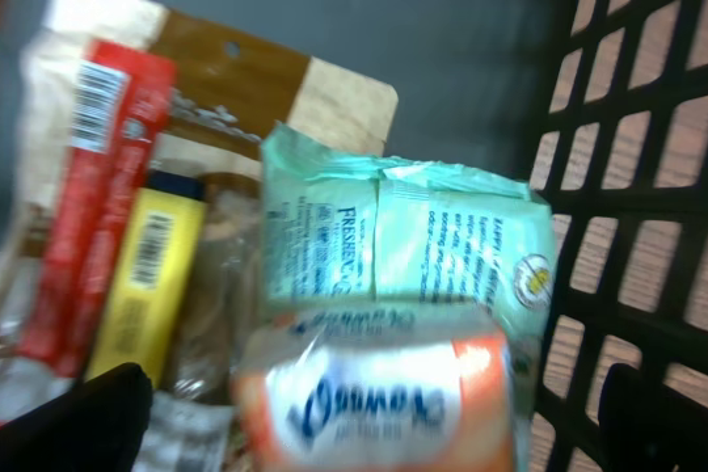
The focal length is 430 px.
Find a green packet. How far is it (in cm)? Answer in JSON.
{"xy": [393, 228], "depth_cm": 9.8}
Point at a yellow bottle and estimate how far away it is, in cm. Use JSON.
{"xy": [169, 209], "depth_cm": 16.4}
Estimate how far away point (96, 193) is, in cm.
16.2
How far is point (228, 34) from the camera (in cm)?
19.3
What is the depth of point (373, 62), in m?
0.202
